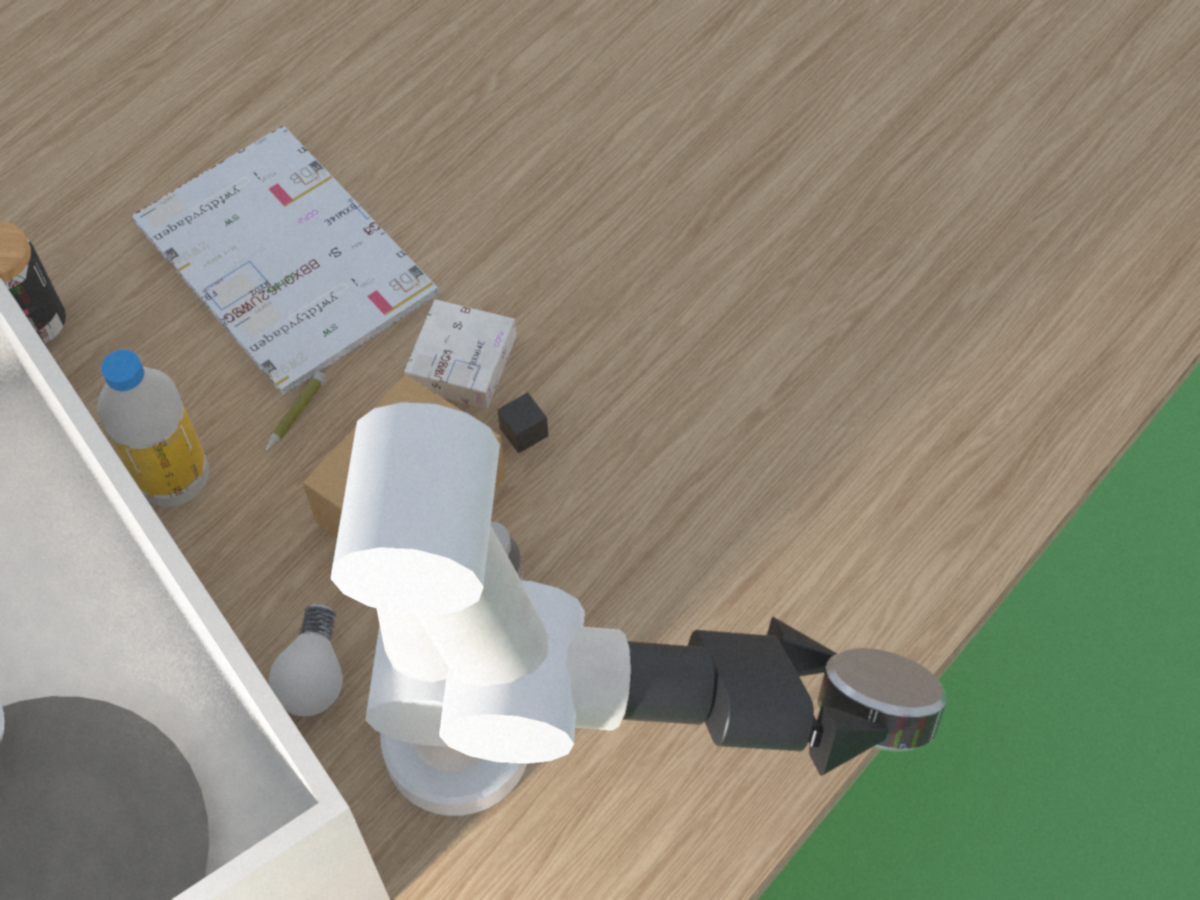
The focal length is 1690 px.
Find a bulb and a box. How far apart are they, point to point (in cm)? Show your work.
Bulb: pixel (308, 666), depth ≈ 129.1 cm
Box: pixel (461, 353), depth ≈ 146.6 cm
Offset in the image plane ≈ 26.9 cm
Depth offset = 146.6 - 129.1 = 17.5 cm
Straight-line distance = √(offset in the image plane² + depth offset²) = √(26.9² + 17.5²) = 32.1 cm
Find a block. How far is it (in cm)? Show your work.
Location: (523, 422)
Opposite edges: (511, 401), (535, 443)
Apparent span = √((535 - 511)² + (443 - 401)²) = 48 px
True span ≈ 4.2 cm
Depth = focal length × true span / apparent span = 1690 × 4.2 / 48 = 147.9 cm
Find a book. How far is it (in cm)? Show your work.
Location: (284, 258)
Opposite edges: (214, 315), (351, 197)
Apparent span = √((351 - 214)² + (315 - 197)²) = 181 px
True span ≈ 17.2 cm
Depth = focal length × true span / apparent span = 1690 × 17.2 / 181 = 160.6 cm
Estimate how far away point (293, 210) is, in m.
1.570
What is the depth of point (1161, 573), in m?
2.381
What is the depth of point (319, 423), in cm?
146.5
